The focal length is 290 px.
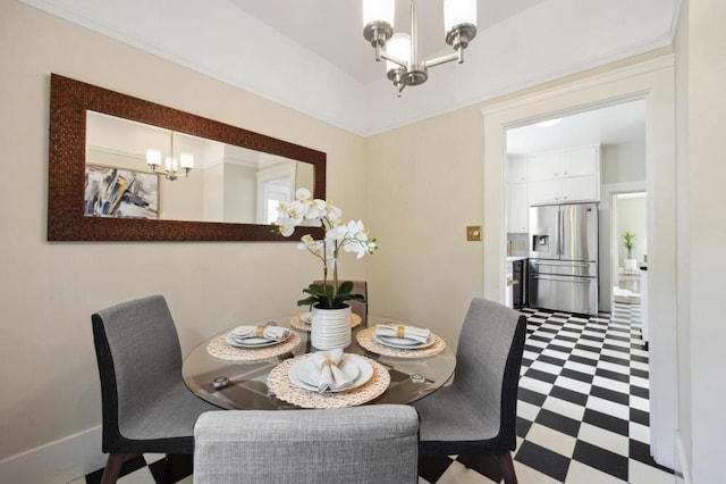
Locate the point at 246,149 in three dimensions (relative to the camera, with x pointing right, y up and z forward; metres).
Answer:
(-0.80, 0.64, 2.03)

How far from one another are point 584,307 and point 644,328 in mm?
1163

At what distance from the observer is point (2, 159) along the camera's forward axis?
124 cm

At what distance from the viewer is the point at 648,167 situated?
5.07 feet

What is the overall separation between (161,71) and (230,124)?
43 centimetres

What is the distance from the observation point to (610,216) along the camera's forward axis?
174 inches

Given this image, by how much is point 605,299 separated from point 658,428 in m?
3.63

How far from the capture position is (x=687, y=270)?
1.17 meters

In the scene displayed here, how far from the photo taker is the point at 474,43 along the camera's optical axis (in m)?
2.18

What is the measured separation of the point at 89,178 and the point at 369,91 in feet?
7.72

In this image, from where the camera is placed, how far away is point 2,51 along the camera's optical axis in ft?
4.07

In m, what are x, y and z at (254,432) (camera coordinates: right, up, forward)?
(-0.18, -0.32, 0.49)

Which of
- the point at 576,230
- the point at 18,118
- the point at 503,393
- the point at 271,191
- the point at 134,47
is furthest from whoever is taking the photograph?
the point at 576,230

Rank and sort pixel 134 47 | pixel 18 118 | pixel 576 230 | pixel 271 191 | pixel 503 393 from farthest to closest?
pixel 576 230, pixel 271 191, pixel 134 47, pixel 18 118, pixel 503 393

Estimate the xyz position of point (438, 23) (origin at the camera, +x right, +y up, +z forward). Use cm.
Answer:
(54, 155, 209)

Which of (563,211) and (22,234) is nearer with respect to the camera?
(22,234)

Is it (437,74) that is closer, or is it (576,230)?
(437,74)

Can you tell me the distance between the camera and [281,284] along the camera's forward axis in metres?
2.27

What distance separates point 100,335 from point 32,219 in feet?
2.44

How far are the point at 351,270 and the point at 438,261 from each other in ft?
2.75

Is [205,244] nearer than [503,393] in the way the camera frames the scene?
No

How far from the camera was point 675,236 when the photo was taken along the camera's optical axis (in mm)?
1467

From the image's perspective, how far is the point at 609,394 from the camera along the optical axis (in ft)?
7.06
